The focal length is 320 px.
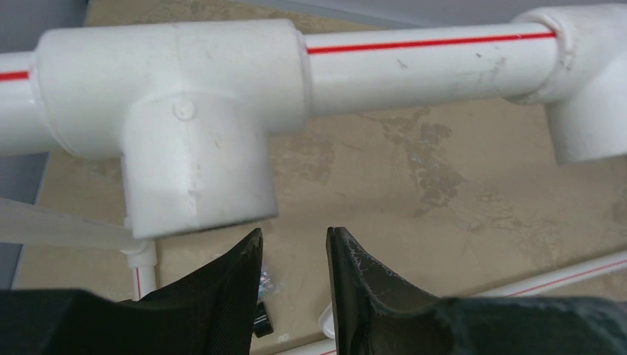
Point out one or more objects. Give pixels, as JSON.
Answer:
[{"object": "white tee fitting", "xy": [185, 133]}]

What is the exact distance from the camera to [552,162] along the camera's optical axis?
57.4cm

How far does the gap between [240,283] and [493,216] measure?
535mm

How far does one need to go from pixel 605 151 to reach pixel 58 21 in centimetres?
63.6

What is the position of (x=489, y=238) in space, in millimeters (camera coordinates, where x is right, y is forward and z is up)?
(281, 519, -95)

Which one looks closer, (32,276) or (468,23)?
(32,276)

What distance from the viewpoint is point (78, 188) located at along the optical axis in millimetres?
426

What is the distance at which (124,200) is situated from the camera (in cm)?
43.0

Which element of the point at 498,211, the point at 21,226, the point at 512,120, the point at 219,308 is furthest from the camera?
the point at 512,120

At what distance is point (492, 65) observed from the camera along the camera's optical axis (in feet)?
0.340

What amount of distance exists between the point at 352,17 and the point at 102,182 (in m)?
0.481

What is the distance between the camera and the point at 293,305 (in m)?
0.443

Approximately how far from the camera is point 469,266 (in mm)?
502

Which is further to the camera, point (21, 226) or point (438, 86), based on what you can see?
point (21, 226)

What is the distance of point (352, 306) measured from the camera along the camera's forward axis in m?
0.094

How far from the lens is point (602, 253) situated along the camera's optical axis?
1.808 feet

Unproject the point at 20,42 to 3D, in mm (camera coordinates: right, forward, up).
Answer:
(-383, 405, 177)

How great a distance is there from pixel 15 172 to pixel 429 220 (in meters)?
0.582
